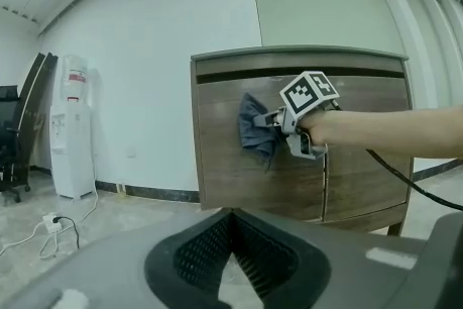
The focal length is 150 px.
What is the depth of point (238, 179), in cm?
43.0
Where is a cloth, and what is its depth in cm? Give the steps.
Position in the image: (262, 140)
Edges: (238, 114), (278, 147)
Span in pixels = √((278 − 238)² + (147 − 114)²) = 52 px
Actual span ≈ 13.2 cm
Distance = focal length × actual span / span in pixels = 150 × 13.2 / 52 = 38.1 cm
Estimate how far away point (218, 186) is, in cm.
43.8
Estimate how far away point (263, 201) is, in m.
0.421
